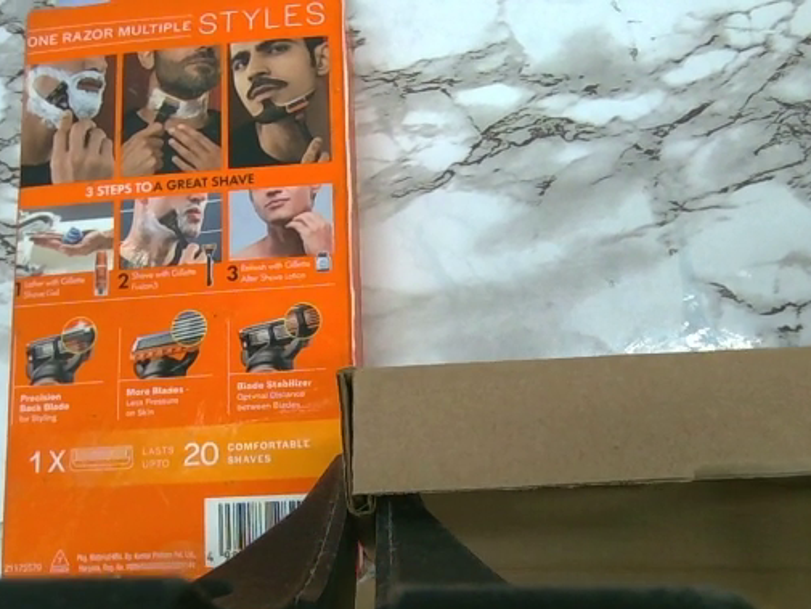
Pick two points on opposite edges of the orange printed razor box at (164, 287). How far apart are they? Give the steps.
Real size ≈ 10.0 cm
Edges: (16, 283), (356, 294)
Apparent size = sqrt((356 - 16)^2 + (294 - 283)^2) = 340 px
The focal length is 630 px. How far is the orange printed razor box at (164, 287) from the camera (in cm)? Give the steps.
Depth = focal length * real size / apparent size = 630 * 10.0 / 340 = 18.5 cm
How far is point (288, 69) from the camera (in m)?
0.183
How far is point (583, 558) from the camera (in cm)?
18.4
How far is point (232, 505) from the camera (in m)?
0.166
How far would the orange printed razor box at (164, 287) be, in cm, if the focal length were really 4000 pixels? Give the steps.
Depth = focal length * real size / apparent size = 4000 * 10.0 / 340 = 117.6 cm
